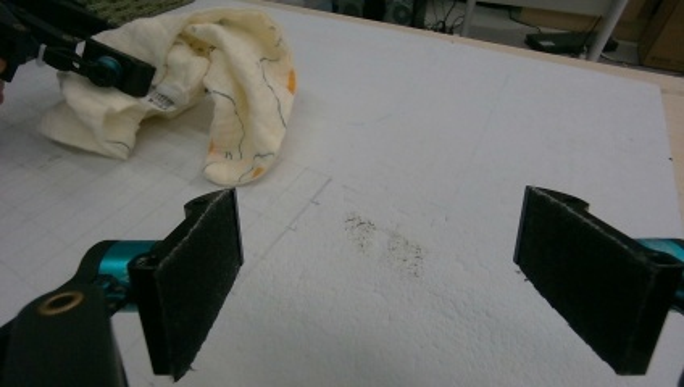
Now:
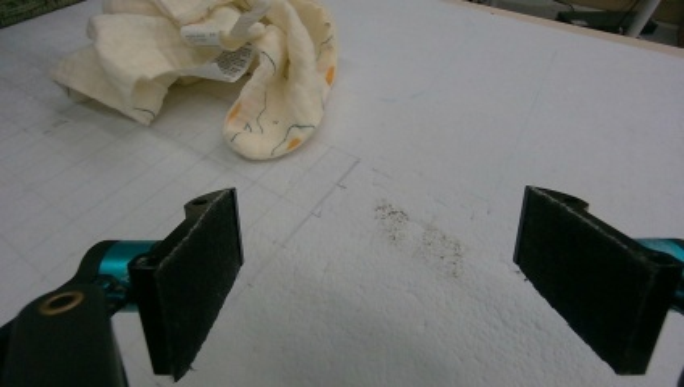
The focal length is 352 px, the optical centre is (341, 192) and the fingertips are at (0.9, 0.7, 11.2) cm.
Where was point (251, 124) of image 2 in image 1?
[232, 151]
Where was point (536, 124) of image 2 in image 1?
[490, 140]
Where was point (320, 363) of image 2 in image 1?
[296, 357]
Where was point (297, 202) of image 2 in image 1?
[275, 218]
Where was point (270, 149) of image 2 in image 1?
[237, 176]
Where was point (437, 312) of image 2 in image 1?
[400, 307]
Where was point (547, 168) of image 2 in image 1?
[499, 177]
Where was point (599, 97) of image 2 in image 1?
[547, 113]
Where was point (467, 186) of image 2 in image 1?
[427, 197]
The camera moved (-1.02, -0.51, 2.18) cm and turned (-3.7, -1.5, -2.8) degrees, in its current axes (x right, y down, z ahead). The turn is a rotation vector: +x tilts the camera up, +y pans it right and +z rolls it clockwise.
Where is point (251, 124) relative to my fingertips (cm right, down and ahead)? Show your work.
In image 1: (232, 151)
Lens distortion: small
Without the rotation = (232, 151) rotated by (3.7, 1.5, 2.8) degrees = (244, 123)
Shift in x = 244 - 251 = -7 px, too small to triangulate
Depth ~ 21.7 cm
Right of the camera = (x - centre x) * depth / focal length = (251 - 341) * 21.7 / 352 = -5.5 cm
Down from the camera = (y - centre y) * depth / focal length = (124 - 192) * 21.7 / 352 = -4.2 cm
Offset = (right, down, depth) - fingertips = (-5.5, -4.2, 21.7) - (0.9, 0.7, 11.2) = (-6.4, -4.9, 10.5) cm
Would the fingertips close on that exact spot? no
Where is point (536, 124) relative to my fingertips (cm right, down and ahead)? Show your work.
In image 1: (490, 140)
Lens distortion: small
Without the rotation = (490, 140) rotated by (3.7, 1.5, 2.8) degrees = (506, 124)
Shift in x = 506 - 536 = -30 px
Pixels from centre = 506 - 341 = 165 px
Depth = (focal length * move right - pixels from centre * move ahead) / shift = (352 * (-1.02) - 165 * 2.18) / (-30) = (-359.04 - 359.7) / (-30) = -718.74 / (-30) = 24.0 cm
Right of the camera = (x - centre x) * depth / focal length = (536 - 341) * 24.0 / 352 = 13.3 cm
Down from the camera = (y - centre y) * depth / focal length = (124 - 192) * 24.0 / 352 = -4.6 cm
Offset = (right, down, depth) - fingertips = (13.3, -4.6, 24.0) - (0.9, 0.7, 11.2) = (12.4, -5.3, 12.8) cm
Would the fingertips close on that exact spot? no
